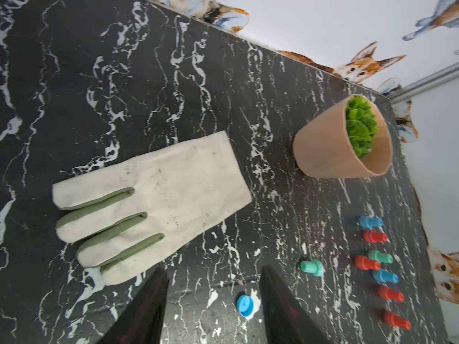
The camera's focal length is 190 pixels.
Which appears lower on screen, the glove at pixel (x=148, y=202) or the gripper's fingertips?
the gripper's fingertips
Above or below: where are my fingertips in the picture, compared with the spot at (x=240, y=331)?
above
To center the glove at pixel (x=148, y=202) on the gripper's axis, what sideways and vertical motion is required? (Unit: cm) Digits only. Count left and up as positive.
9.1, -6.9
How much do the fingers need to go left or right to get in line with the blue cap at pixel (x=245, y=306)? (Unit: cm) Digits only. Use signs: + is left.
-4.7
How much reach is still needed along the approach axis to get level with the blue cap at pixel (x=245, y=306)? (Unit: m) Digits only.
0.114
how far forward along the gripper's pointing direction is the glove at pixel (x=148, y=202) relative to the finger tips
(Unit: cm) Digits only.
15.1
